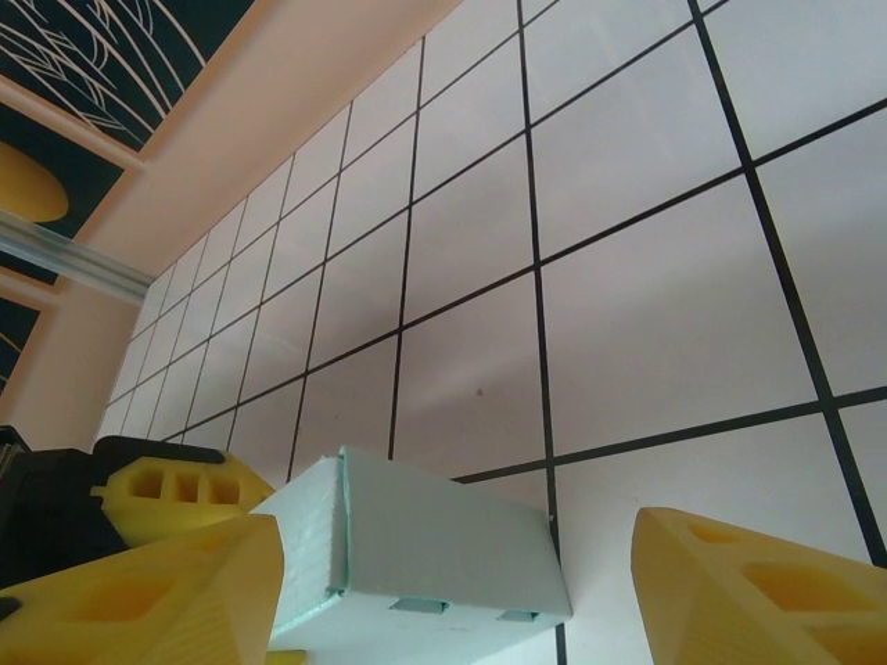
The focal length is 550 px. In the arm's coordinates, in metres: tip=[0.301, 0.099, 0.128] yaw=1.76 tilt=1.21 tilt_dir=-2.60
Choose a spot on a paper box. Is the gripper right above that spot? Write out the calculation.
Paper box: pixel (416, 554)
Where the gripper would land: (719, 613)
Gap right in the image ~ -0.051 m
Gap up in the image ~ 0.013 m
Image right, in the arm's axes = (cos(yaw), sin(yaw)) = (cos(1.76), sin(1.76)) = (-0.188, 0.982)
Image up, in the arm's axes = (-sin(yaw), cos(yaw)) = (-0.982, -0.188)
Move = gap right * image right + gap up * image up = -0.051 * (-0.188, 0.982) + 0.013 * (-0.982, -0.188) = (-0.003, -0.053) m
New position = tip + move = (0.301, 0.099) + (-0.003, -0.053) = (0.298, 0.046) m
Length of the move = sqrt((-0.003)**2 + (-0.053)**2) = 0.053 m
Lined up (within 0.02 m)? 0.053 >= 0.02, so no
